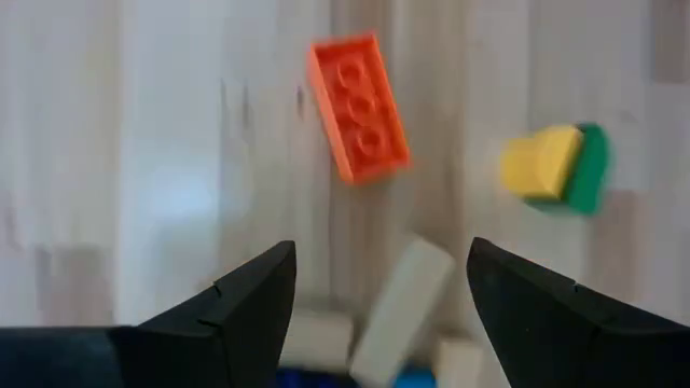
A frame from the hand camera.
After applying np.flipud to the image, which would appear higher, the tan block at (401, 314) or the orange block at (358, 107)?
the tan block
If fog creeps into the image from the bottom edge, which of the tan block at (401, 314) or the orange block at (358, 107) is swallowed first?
the tan block
